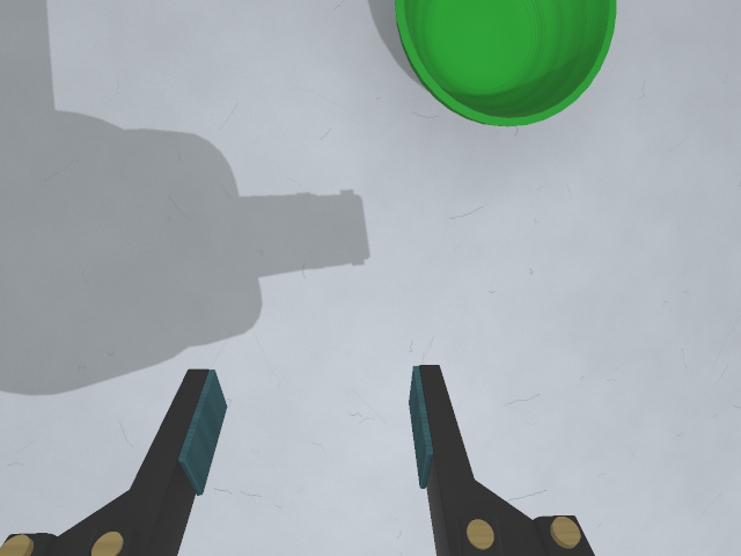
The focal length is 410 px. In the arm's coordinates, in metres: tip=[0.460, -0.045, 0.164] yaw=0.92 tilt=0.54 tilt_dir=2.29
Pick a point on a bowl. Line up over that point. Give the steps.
Bowl: pixel (506, 53)
Where the gripper would land: (311, 323)
Error right in the picture ≈ 0.083 m
Error up in the picture ≈ 0.112 m
Picture right, in the arm's axes = (cos(yaw), sin(yaw)) = (cos(0.92), sin(0.92)) = (0.606, 0.796)
Picture up, in the arm's axes = (-sin(yaw), cos(yaw)) = (-0.796, 0.606)
Move = error right × picture right + error up × picture up = 0.083 × (0.606, 0.796) + 0.112 × (-0.796, 0.606) = (-0.039, 0.134) m
Goal = tip + move = (0.460, -0.045) + (-0.039, 0.134) = (0.421, 0.089) m
Length of the move = √((-0.039)² + 0.134²) = 0.140 m
Lined up before moving (within 0.02 m)? 0.140 ≥ 0.02, so no
